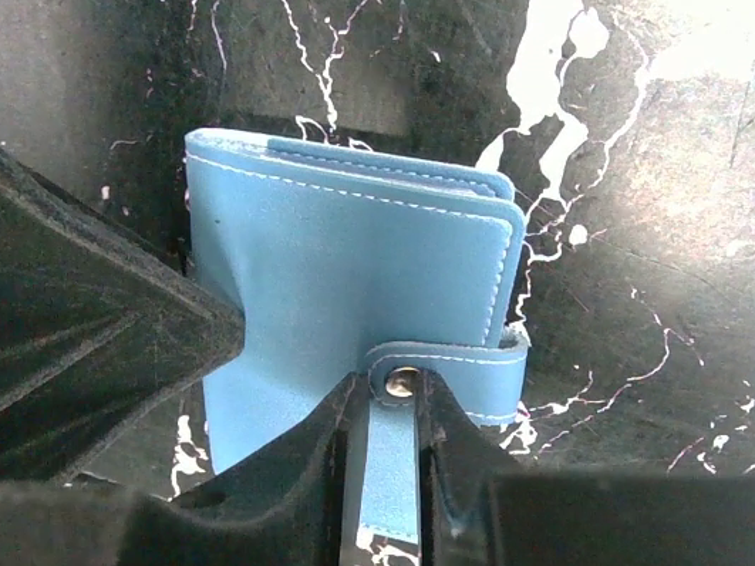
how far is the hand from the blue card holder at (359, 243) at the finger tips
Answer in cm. 3.7 centimetres
